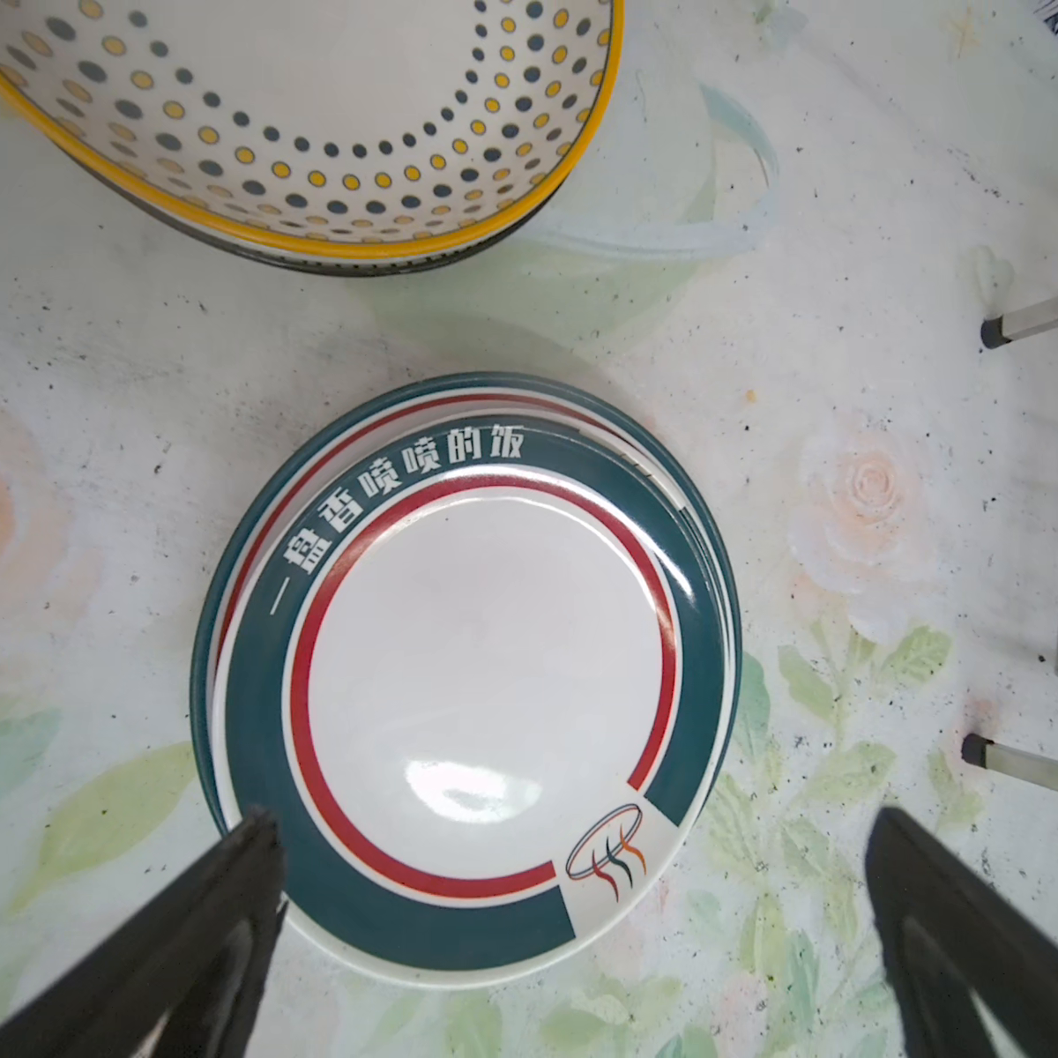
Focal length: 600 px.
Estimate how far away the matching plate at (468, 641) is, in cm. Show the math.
Actual span ≈ 19.4 cm
Edge pixels: (302, 450), (639, 897)
Span in pixels = √((639 - 302)² + (897 - 450)²) = 560 px
Distance = focal length · actual span / span in pixels = 600 · 19.4 / 560 = 20.8 cm
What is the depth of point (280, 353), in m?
0.220
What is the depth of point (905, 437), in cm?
32.9
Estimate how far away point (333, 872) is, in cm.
19.5
